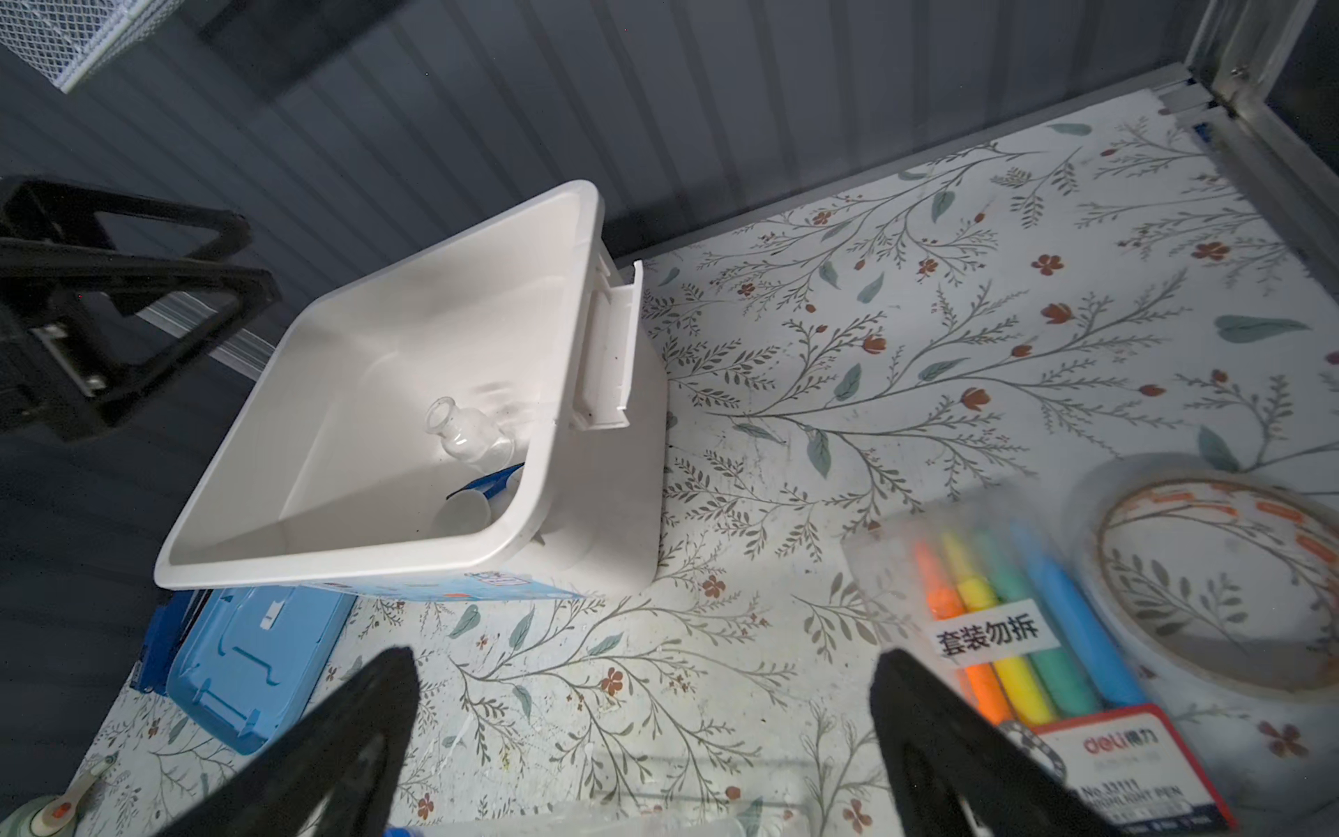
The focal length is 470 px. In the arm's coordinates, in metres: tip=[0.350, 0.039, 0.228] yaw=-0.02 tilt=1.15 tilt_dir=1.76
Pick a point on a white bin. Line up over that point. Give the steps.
White bin: at (499, 323)
Spot straight below the gripper: (809, 738)
Error right in the image ≈ -0.180 m
Error up in the image ≈ 0.276 m
Image right, in the arm's axes = (cos(yaw), sin(yaw)) = (cos(-0.02), sin(-0.02)) = (1.000, -0.020)
Image up, in the arm's axes = (-sin(yaw), cos(yaw)) = (0.020, 1.000)
Move = error right × image right + error up × image up = -0.180 × (1.000, -0.020) + 0.276 × (0.020, 1.000) = (-0.174, 0.280) m
Target = tip + move = (0.350, 0.039) + (-0.174, 0.280) = (0.176, 0.319) m
Distance to move = √((-0.174)² + 0.280²) = 0.330 m
Lined up to begin with (within 0.02 m)? 0.330 ≥ 0.02, so no
